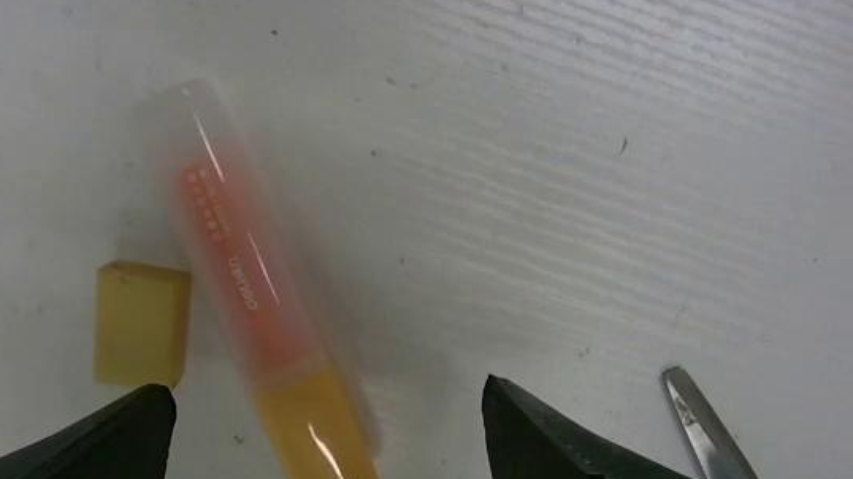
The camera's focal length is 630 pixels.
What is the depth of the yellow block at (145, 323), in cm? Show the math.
True size ≈ 2.4 cm
Opposite edges: (95, 322), (187, 325)
Size in the image = √((187 − 95)² + (325 − 322)²) = 92 px
Distance = focal length × true size / size in the image = 630 × 2.4 / 92 = 16.4 cm
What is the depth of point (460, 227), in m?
0.16
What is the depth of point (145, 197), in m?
0.17
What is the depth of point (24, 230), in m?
0.17
